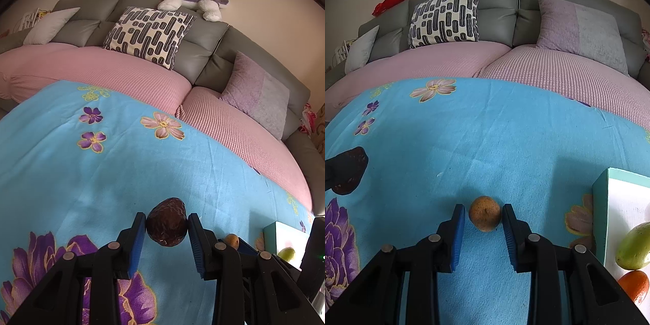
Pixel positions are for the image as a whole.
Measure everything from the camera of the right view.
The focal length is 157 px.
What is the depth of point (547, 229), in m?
0.11
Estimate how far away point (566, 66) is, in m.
0.30
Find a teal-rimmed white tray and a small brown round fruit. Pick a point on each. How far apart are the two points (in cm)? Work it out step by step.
Teal-rimmed white tray: pixel (601, 186), depth ≈ 10.3 cm
Small brown round fruit: pixel (485, 217), depth ≈ 10.7 cm
Offset in the image plane ≈ 9.9 cm
Depth offset = 10.7 - 10.3 = 0.4 cm
Total distance = √(offset in the image plane² + depth offset²) = √(9.9² + 0.4²) = 9.9 cm
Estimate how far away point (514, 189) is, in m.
0.13
